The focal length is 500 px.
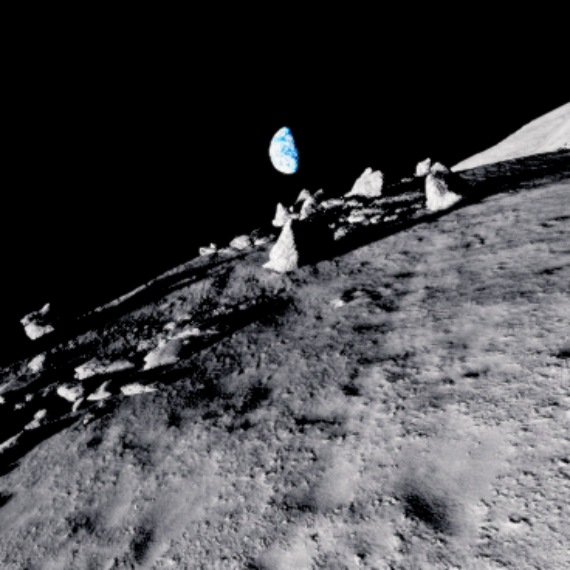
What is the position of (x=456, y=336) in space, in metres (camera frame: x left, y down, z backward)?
(-3.05, 0.95, -8.72)

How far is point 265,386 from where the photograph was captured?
1051cm

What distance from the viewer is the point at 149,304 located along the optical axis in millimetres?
22248

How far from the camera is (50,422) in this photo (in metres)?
13.1

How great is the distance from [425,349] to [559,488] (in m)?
4.74

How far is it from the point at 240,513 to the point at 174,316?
13.8m

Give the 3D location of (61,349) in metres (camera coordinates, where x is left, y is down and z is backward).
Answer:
(8.90, 2.63, -19.76)

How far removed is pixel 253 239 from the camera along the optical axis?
28.1 meters

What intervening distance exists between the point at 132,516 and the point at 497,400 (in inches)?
224

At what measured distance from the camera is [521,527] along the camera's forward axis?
13.0ft

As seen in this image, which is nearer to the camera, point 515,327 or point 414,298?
point 515,327

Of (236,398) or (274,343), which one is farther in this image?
(274,343)

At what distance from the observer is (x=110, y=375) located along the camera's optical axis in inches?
595

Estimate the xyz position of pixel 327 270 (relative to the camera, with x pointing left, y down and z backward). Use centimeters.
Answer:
(-169, -50, -1960)

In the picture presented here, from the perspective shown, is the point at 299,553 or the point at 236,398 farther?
the point at 236,398

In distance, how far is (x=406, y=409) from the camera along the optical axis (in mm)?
7037

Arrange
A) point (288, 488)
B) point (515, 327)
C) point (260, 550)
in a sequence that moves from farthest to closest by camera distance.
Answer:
1. point (515, 327)
2. point (288, 488)
3. point (260, 550)

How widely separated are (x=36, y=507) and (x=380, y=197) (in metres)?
32.7

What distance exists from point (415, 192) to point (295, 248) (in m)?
15.7

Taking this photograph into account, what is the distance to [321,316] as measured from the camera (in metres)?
14.1

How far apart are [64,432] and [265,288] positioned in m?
9.29

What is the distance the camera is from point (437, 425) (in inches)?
245

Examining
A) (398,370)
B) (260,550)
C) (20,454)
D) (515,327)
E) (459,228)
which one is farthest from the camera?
(459,228)
